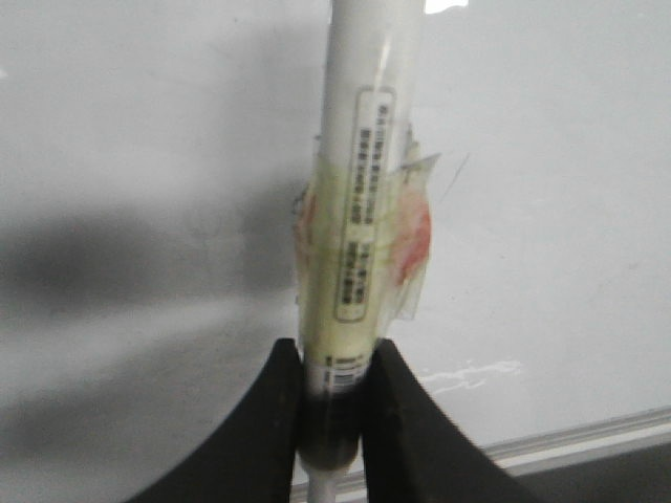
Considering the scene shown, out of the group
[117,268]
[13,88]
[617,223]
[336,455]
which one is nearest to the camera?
[336,455]

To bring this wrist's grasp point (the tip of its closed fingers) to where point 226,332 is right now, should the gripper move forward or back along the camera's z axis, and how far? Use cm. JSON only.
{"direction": "forward", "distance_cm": 5.0}

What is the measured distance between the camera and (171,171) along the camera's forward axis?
13.8 cm

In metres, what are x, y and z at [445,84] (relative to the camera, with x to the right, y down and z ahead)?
(0.029, -0.039, 0.138)

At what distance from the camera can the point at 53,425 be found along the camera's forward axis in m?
0.174

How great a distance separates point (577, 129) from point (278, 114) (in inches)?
3.41

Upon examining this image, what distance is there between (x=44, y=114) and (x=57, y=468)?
12.9 cm

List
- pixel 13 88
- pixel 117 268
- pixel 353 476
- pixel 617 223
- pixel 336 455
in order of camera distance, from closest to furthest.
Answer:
pixel 336 455 < pixel 13 88 < pixel 117 268 < pixel 617 223 < pixel 353 476

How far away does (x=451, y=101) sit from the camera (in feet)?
0.462

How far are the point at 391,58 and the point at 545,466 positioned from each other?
0.213 metres

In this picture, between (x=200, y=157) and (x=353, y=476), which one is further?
(x=353, y=476)

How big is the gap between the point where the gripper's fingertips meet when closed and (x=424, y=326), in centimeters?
7.0

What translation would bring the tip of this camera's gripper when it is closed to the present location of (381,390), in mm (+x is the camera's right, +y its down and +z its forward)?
(8, -5, -25)

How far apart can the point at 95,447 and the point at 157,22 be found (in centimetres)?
14.4

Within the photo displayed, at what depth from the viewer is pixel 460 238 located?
6.44 inches

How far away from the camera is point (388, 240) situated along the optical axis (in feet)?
0.274

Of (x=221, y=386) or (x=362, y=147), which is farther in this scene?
(x=221, y=386)

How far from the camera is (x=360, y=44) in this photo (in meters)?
0.071

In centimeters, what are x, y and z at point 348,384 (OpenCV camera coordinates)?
(0.2, 2.8, 9.6)

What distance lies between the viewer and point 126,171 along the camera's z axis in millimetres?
136

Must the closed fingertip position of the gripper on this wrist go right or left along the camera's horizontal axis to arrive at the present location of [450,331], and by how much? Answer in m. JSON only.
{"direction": "right", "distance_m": 0.041}

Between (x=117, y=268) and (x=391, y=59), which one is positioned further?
(x=117, y=268)

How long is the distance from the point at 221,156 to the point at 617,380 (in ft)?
0.588

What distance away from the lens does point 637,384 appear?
21.3 cm

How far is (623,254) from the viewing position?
6.99 inches

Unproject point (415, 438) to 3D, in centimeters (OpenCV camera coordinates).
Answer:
(1.2, 3.0, 7.6)

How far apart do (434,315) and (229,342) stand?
6.9cm
